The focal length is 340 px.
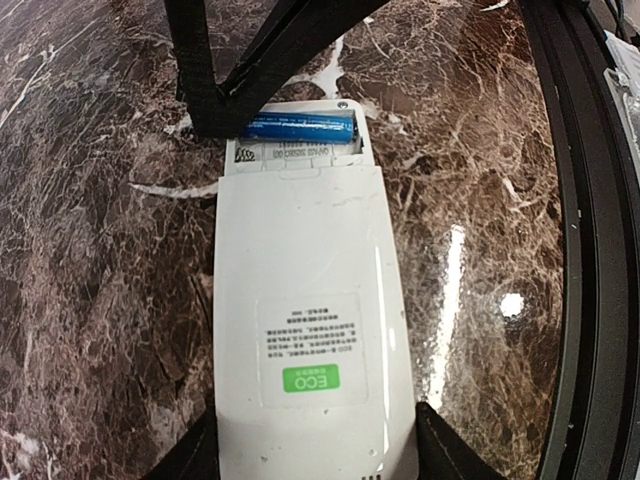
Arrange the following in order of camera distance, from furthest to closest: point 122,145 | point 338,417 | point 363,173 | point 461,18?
1. point 461,18
2. point 122,145
3. point 363,173
4. point 338,417

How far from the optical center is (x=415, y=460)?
76 mm

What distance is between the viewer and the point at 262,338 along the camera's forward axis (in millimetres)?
90

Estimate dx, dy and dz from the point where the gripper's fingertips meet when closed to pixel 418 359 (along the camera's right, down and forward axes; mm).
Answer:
(32, -16, 10)

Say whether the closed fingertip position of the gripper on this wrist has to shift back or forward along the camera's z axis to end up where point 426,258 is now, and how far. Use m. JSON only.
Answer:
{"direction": "forward", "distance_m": 0.022}

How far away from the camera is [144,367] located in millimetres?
105

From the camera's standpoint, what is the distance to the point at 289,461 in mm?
77

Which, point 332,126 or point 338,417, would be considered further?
point 332,126

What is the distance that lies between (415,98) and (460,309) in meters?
0.093

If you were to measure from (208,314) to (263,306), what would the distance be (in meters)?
0.029

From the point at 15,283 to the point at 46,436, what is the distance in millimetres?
71

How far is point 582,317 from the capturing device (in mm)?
102

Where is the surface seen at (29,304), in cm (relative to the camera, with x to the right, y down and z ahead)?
(-12.5, 2.8, 11.4)

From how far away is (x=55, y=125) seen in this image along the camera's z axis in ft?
0.497

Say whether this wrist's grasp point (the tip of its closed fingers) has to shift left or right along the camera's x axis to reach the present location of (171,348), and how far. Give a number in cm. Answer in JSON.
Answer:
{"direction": "left", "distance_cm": 5.0}

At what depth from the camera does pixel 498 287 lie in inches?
4.29

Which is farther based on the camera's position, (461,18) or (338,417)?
(461,18)

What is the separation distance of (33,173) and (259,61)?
5.61 inches

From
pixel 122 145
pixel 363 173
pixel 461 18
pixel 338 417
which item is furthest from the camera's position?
pixel 461 18

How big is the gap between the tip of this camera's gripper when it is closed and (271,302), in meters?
0.040

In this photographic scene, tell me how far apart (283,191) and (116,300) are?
0.248 ft

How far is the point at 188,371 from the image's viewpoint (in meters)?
0.104

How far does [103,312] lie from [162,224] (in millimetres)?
42

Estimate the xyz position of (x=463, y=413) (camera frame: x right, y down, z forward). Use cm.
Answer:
(4.9, 5.6, 9.5)

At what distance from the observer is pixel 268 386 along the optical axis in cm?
8.5

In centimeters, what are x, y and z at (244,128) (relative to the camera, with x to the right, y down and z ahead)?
(-2.3, -3.8, 11.1)

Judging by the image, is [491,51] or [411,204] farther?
[491,51]
